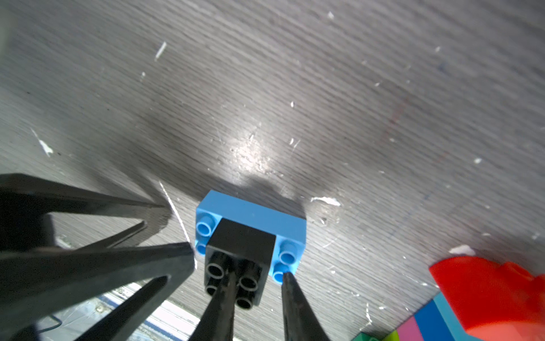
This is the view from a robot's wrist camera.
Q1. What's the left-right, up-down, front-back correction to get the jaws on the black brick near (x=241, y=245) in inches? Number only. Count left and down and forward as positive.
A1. (0.4, -0.7, 0.2)

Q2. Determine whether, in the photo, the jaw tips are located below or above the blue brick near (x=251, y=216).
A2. below

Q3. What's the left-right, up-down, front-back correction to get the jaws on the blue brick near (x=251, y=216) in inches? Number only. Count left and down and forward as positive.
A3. (0.3, -0.7, 0.9)

